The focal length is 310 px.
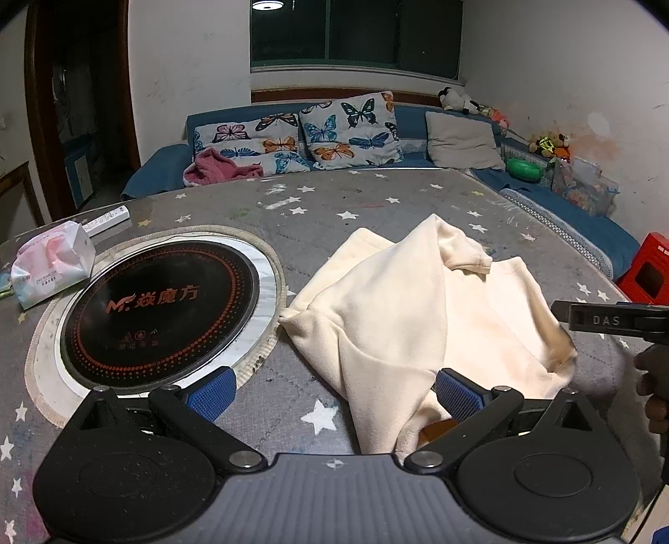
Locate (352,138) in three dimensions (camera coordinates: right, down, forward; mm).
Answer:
(87, -943, 1710)

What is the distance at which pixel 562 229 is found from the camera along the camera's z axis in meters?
1.221

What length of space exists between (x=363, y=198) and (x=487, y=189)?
0.295 m

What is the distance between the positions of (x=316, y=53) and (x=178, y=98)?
131.9cm

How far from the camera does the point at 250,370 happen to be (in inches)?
8.81

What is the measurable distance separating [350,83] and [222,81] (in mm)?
1046

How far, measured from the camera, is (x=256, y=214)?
16.94 inches

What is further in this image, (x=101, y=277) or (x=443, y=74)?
(x=443, y=74)

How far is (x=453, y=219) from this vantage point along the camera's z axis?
44.2cm

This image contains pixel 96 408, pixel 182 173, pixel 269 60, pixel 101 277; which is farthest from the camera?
pixel 269 60

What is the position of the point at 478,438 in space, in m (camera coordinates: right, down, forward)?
(0.034, 0.035, 0.064)

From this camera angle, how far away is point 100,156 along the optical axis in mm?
2471

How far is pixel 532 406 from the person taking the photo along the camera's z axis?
83 millimetres

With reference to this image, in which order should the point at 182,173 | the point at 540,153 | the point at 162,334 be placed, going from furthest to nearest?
the point at 540,153, the point at 182,173, the point at 162,334

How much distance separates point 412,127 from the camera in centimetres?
188.1

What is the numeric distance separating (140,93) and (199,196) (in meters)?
1.688

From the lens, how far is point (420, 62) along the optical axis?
229.2 cm

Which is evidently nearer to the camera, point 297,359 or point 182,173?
point 297,359

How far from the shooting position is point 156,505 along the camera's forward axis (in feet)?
0.124

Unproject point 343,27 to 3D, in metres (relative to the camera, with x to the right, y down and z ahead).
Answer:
(0.046, -2.330, 1.963)

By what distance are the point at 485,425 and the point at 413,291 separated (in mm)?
159

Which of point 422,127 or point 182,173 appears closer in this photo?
point 182,173

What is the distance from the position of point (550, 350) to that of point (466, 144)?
2.129 meters
